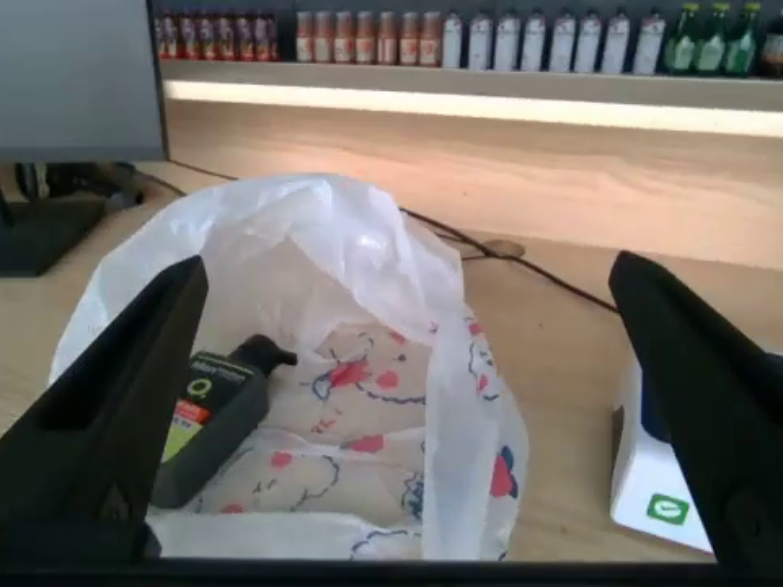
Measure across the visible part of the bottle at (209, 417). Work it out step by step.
True span: about 13.5 cm
Edges: (159, 506), (258, 335)
Span in pixels = sqrt((258 - 159)^2 + (506 - 335)^2) = 198 px
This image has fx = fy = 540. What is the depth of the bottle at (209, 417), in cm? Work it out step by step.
Depth = focal length * true span / span in pixels = 540 * 13.5 / 198 = 36.8 cm
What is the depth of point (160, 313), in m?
0.098
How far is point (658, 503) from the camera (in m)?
0.292
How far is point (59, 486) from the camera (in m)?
0.067
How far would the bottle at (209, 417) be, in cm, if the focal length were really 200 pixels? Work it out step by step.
Depth = focal length * true span / span in pixels = 200 * 13.5 / 198 = 13.6 cm
